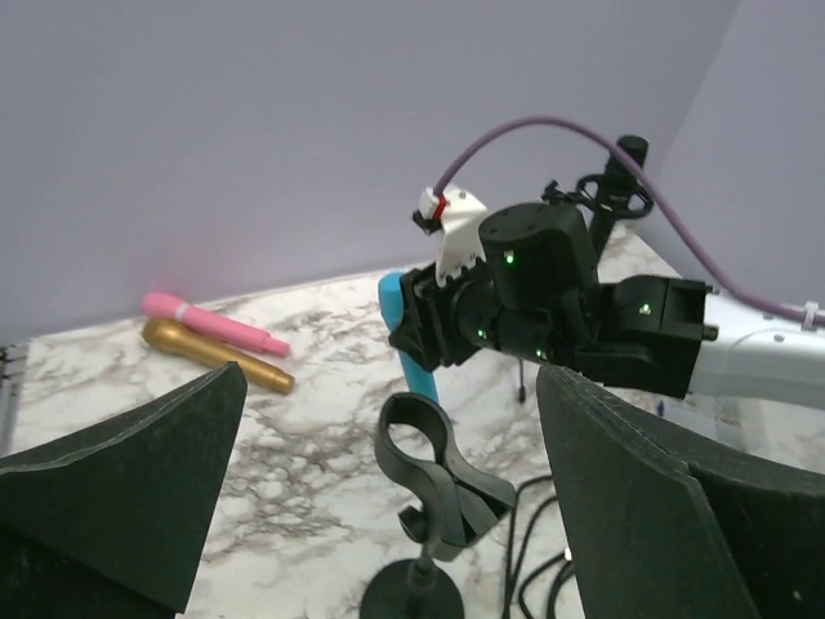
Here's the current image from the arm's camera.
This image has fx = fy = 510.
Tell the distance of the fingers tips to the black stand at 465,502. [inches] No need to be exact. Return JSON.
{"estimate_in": 7}

